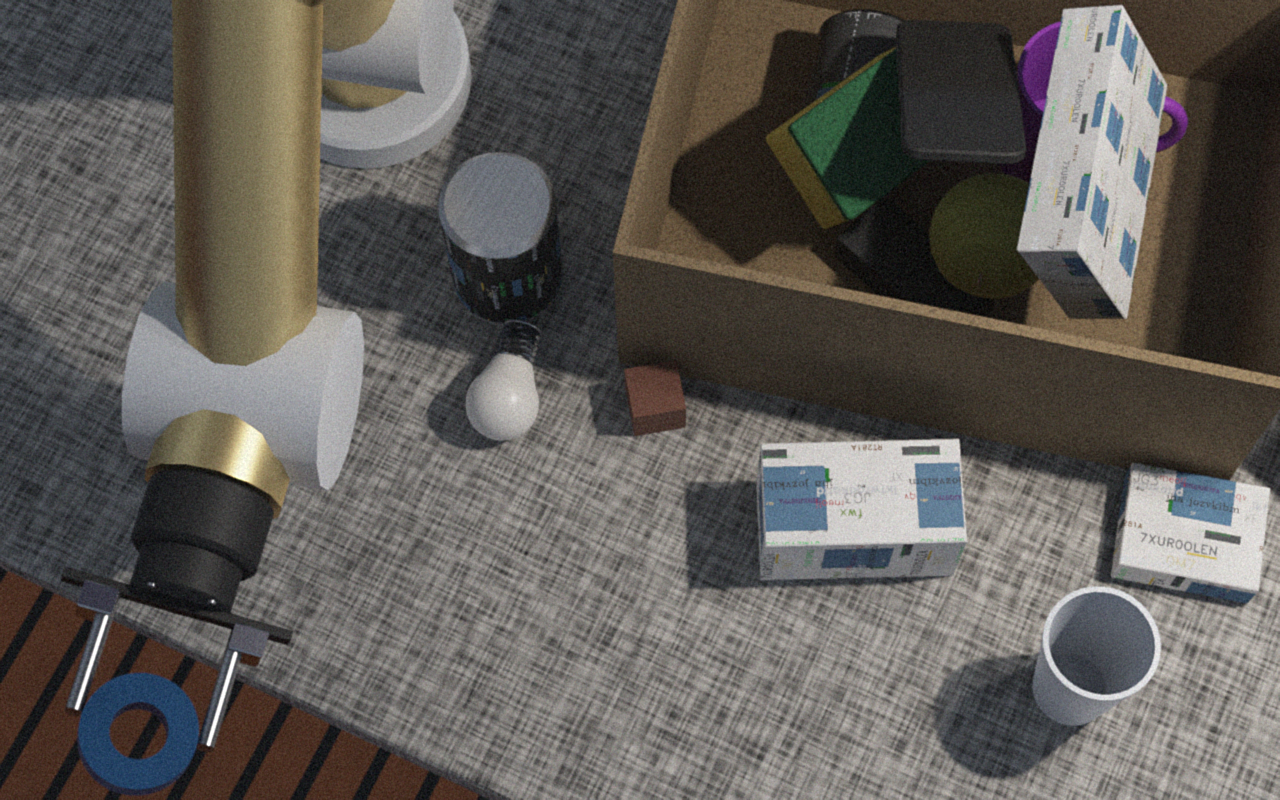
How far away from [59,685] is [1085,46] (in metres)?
1.423

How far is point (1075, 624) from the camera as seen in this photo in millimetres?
1345

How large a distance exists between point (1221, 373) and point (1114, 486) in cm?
17.3

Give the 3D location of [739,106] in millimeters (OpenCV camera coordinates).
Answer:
(69, -203, 1537)

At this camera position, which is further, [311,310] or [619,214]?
[619,214]

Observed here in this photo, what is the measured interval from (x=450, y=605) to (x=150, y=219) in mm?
346

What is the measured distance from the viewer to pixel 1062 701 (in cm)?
131.9

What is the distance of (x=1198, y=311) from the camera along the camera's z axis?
147.7 centimetres

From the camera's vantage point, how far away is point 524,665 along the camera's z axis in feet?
4.580

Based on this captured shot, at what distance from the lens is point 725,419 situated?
145.5 cm

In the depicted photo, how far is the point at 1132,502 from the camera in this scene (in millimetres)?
1401

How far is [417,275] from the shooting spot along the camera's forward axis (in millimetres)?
1496

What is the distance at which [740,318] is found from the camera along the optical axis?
4.458 ft

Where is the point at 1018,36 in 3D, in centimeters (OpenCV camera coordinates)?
(26.2, -25.2, 154.2)

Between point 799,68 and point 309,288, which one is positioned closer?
point 309,288

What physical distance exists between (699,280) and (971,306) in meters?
0.221

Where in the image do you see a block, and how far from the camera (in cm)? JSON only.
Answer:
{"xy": [655, 398], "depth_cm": 142.5}
